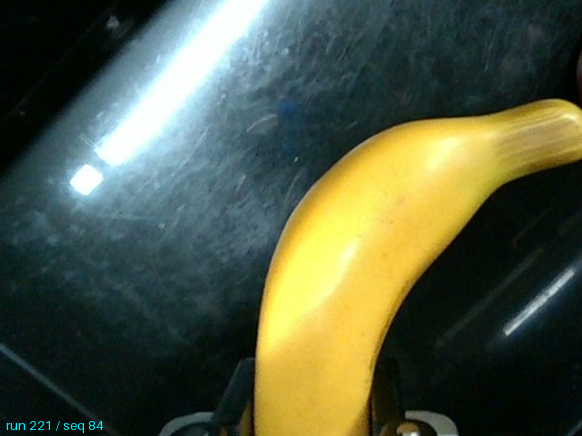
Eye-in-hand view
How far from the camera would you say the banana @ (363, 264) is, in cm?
13.3 centimeters.

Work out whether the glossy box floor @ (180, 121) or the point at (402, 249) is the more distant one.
The glossy box floor @ (180, 121).

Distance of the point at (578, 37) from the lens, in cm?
16.7 centimeters.

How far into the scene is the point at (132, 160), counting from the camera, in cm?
17.9 centimeters.

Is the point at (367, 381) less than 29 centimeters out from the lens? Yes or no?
Yes.

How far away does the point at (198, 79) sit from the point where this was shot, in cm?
17.3 centimeters.

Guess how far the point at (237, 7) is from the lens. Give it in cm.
16.8 centimeters.

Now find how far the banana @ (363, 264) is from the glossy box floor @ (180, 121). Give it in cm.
8.0 centimeters.

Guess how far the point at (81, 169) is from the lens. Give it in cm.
18.0 centimeters.

